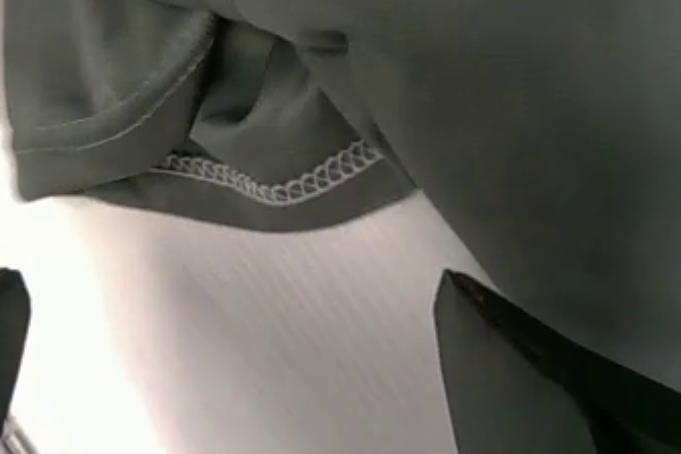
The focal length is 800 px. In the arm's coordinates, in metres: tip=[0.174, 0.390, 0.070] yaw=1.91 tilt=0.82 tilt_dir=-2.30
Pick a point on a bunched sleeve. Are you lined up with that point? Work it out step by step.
Bunched sleeve: at (163, 108)
Going straight down, the gripper lands at: (333, 235)
Offset right in the picture ≈ -0.033 m
Offset up in the picture ≈ 0.031 m
Picture right, in the arm's axes = (cos(yaw), sin(yaw)) = (cos(1.91), sin(1.91)) = (-0.333, 0.943)
Picture up, in the arm's axes = (-sin(yaw), cos(yaw)) = (-0.943, -0.333)
Move = offset right * picture right + offset up * picture up = -0.033 * (-0.333, 0.943) + 0.031 * (-0.943, -0.333) = (-0.018, -0.041) m
Goal = tip + move = (0.174, 0.390) + (-0.018, -0.041) = (0.156, 0.349) m
Distance to move = sqrt((-0.018)^2 + (-0.041)^2) = 0.045 m
Lined up (within 0.02 m)? 0.045 >= 0.02, so no
